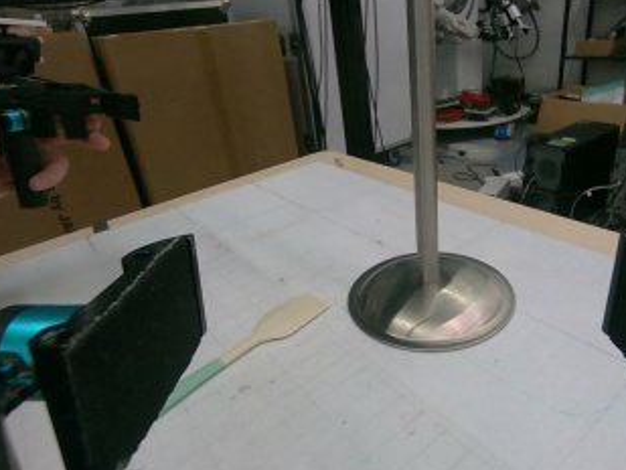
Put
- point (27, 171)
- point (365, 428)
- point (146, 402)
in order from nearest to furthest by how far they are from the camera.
1. point (146, 402)
2. point (365, 428)
3. point (27, 171)

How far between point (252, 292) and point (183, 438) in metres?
0.169

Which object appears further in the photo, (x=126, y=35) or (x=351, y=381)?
(x=126, y=35)

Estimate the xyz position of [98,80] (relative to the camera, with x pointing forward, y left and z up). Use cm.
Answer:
(187.8, 86.8, 63.2)

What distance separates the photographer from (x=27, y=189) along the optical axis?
40.8cm

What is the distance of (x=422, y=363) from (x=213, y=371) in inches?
6.36

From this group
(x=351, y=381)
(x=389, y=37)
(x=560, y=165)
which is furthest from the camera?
(x=389, y=37)

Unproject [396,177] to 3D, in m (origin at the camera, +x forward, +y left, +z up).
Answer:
(0.681, -0.131, 0.090)

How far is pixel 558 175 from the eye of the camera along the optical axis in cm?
154.6

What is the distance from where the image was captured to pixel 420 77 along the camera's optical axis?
0.308m

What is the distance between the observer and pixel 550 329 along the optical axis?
0.326 metres

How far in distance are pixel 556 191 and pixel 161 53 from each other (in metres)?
1.656

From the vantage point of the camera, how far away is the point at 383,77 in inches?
97.58

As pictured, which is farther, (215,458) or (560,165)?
(560,165)

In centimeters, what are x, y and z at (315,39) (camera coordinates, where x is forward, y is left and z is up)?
(203.0, -1.4, 90.1)

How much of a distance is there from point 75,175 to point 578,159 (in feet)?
6.595

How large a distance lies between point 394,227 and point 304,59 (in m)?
1.767

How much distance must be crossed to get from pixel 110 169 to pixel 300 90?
947mm

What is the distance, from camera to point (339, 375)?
12.78 inches

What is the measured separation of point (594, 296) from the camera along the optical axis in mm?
349

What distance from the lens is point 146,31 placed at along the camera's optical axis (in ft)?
6.558

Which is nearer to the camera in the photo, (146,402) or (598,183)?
(146,402)

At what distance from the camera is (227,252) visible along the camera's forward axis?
53.5 centimetres
